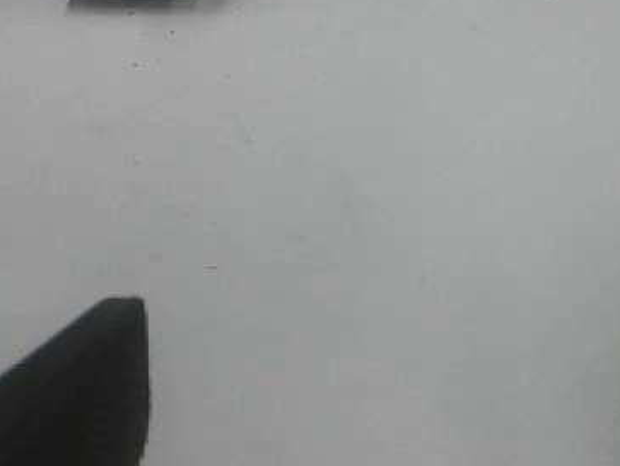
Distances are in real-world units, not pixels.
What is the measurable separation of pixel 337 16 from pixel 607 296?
0.243 m

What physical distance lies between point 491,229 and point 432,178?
0.140 feet

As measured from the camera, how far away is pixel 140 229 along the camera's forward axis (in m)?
0.436

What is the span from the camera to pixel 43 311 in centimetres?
41.3

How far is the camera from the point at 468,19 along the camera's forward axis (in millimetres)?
514

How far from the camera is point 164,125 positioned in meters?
0.476

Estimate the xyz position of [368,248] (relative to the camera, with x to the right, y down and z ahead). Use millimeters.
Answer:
(28, 8, 419)

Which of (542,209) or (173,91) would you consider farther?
(173,91)

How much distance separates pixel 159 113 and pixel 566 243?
232 mm

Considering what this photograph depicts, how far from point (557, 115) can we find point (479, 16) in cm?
9.4

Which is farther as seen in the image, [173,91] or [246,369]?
[173,91]

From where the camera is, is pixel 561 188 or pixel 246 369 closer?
pixel 246 369

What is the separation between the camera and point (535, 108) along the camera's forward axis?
0.466 m

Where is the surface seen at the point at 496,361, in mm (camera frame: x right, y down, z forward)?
(82, 56, 378)

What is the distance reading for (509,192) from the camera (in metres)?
0.432

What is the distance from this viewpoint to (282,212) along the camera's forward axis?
436 mm

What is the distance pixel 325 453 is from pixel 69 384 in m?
0.277

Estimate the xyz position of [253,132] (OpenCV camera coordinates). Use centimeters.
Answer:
(-3.1, -5.5, 46.8)

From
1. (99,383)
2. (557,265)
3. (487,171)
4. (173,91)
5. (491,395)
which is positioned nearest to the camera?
(99,383)

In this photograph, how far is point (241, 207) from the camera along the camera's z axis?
17.27 inches

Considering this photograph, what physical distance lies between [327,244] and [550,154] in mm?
131

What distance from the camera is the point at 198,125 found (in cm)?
47.4

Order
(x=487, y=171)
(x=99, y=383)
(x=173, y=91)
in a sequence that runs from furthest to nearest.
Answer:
(x=173, y=91)
(x=487, y=171)
(x=99, y=383)
